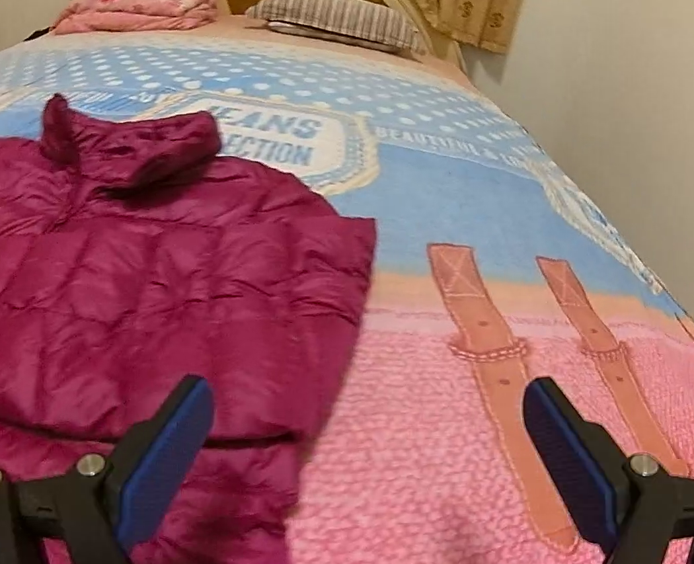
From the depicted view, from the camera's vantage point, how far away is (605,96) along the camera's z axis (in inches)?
52.80

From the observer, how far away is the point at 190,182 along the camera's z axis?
1.019 feet

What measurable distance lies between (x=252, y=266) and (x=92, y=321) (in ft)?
0.339

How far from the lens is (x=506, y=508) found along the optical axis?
177 millimetres

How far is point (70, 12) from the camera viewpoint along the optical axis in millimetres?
939

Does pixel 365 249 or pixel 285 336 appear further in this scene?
pixel 365 249

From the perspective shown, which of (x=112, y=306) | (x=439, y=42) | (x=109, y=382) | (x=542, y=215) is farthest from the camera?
(x=439, y=42)

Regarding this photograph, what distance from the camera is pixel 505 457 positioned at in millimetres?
202

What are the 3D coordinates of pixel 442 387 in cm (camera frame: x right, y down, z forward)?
(5.8, 6.5, 23.8)

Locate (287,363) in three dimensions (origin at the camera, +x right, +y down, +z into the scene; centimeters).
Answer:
(-2.8, 3.9, 19.0)

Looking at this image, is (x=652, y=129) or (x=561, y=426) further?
(x=652, y=129)

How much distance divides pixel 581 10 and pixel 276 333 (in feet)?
6.742

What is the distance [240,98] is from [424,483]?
0.580 m

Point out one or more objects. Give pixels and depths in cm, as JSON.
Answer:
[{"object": "folded pink quilt", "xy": [147, 4], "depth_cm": 99.3}, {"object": "striped pillow", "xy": [337, 18], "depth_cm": 118.7}, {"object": "magenta quilted puffer jacket", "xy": [111, 280], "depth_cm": 21.7}]

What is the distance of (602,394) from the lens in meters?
0.254

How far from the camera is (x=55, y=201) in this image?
0.884 feet

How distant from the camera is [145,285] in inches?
8.70

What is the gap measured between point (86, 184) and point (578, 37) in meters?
2.044
